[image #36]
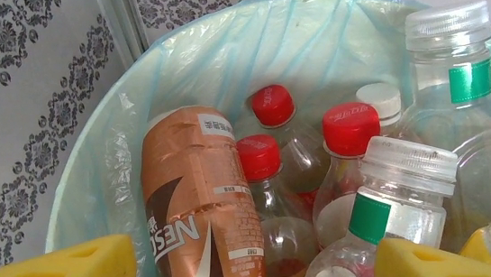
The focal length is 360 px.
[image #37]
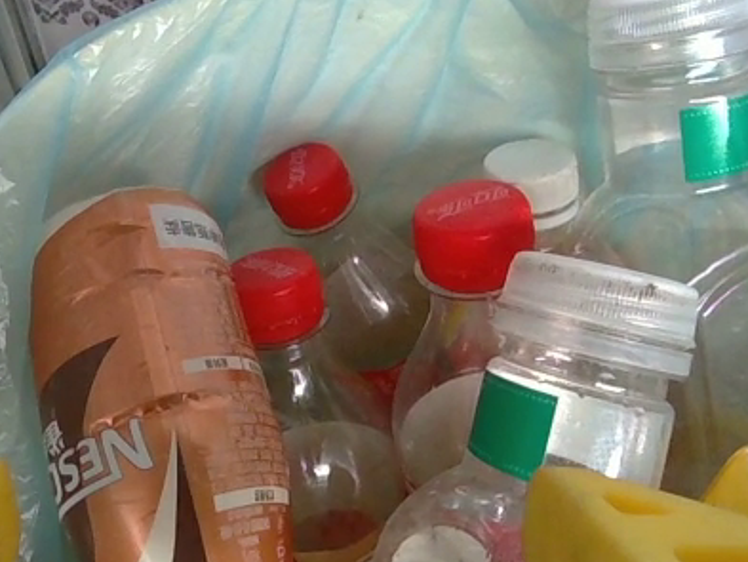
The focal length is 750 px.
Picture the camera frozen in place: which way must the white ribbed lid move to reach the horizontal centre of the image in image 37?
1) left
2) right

1

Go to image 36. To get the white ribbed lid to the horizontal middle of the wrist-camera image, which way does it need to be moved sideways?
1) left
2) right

1

